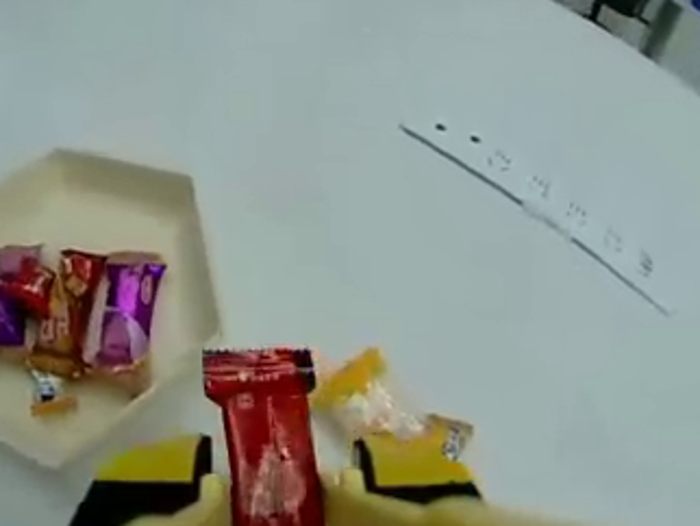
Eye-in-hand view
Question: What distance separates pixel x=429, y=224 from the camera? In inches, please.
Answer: 13.0

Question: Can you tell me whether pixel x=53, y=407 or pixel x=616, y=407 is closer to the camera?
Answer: pixel x=53, y=407

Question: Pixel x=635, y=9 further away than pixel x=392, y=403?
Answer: yes

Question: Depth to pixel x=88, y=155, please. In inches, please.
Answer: 10.7

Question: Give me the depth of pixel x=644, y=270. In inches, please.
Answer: 13.7

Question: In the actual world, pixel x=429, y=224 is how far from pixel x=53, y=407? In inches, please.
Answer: 10.7

